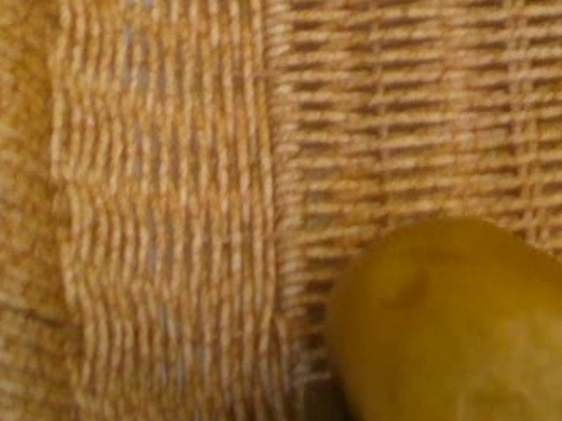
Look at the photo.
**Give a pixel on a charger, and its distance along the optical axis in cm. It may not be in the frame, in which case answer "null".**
null

**Do you have the wicker basket in sight? (Y/N)**
Y

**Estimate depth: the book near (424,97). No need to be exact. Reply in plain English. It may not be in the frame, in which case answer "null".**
null

